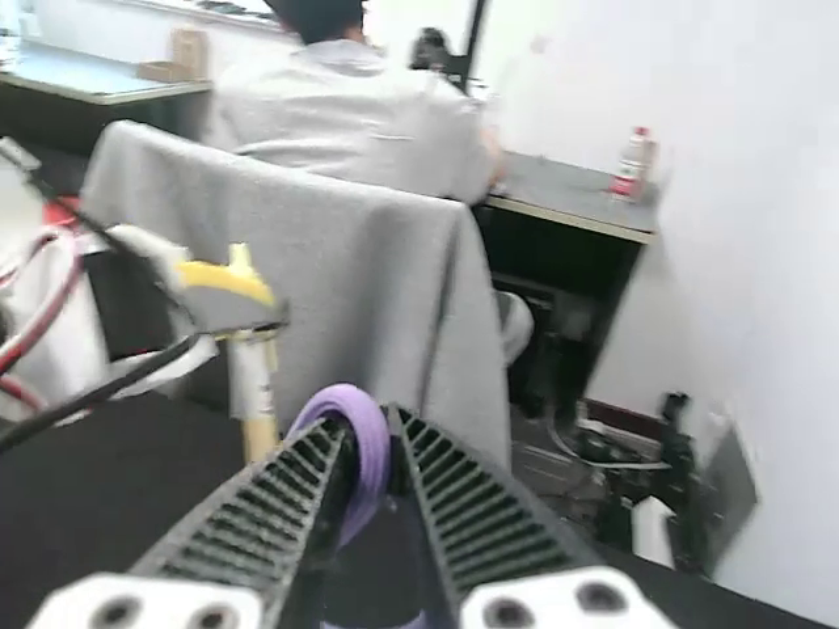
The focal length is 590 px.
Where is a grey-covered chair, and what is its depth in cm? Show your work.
Location: (328, 275)
Endpoints: (276, 407), (332, 180)
Apparent size = √((332 − 276)² + (407 − 180)²) = 234 px
Real size ≈ 29.0 cm
Depth = focal length × real size / apparent size = 590 × 29.0 / 234 = 73.1 cm
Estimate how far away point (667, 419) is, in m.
1.760
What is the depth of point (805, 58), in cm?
136.8
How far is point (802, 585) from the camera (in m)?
0.925
